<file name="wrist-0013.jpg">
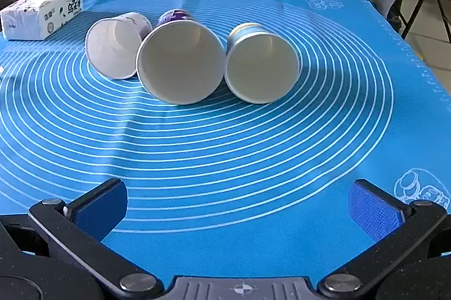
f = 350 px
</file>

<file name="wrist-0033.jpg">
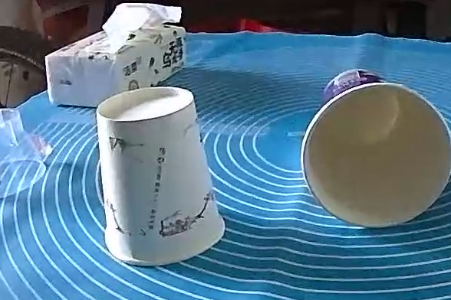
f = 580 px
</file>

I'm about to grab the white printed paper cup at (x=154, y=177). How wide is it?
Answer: 55 millimeters
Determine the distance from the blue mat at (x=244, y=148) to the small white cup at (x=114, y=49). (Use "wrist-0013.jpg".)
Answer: 178 millimeters
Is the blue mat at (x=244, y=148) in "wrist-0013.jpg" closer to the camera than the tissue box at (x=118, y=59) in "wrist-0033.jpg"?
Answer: yes
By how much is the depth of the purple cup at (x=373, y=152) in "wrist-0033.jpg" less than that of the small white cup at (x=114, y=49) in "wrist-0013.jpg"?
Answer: 47 millimeters
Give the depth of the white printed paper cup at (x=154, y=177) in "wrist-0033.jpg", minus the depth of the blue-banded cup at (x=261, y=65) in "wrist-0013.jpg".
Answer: -41 millimeters
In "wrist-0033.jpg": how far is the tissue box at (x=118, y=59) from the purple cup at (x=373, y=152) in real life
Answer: 285 millimeters
